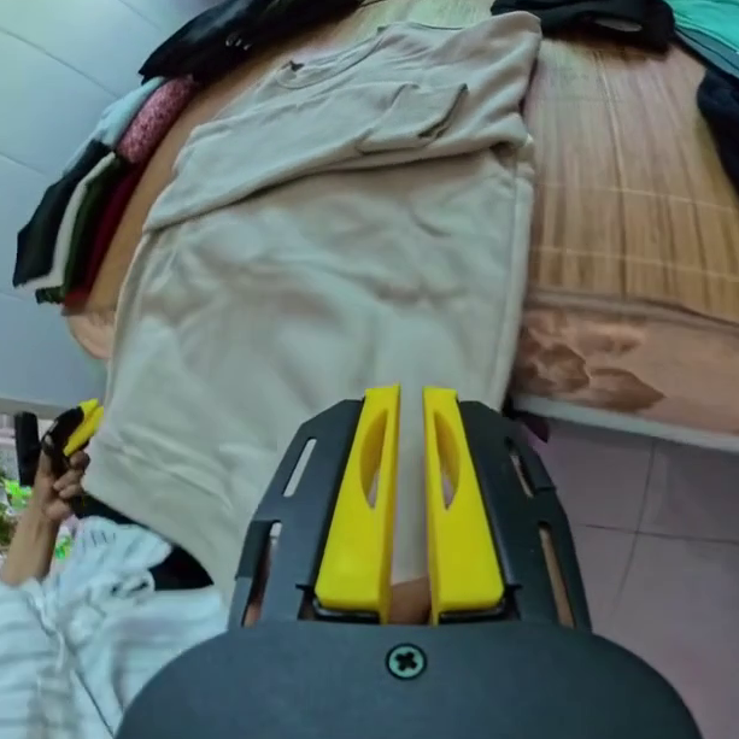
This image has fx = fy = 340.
In terms of distance to the camera, between the spot at <533, 265> and the spot at <181, 357> the larger belongs to the spot at <181, 357>.
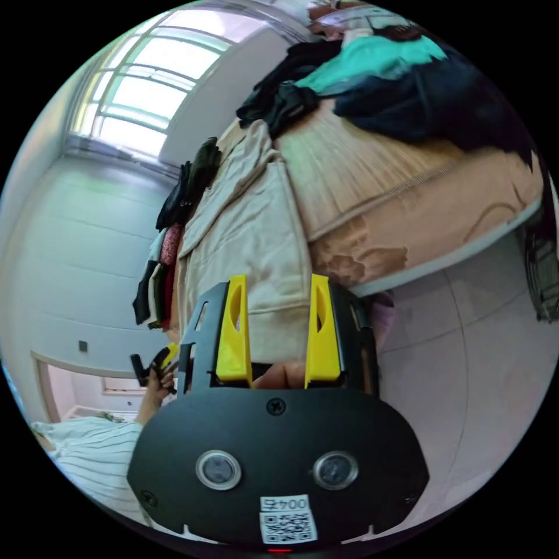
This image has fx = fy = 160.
In terms of distance to the camera, between the spot at <317, 151> and the spot at <142, 315> the larger belongs to the spot at <142, 315>.
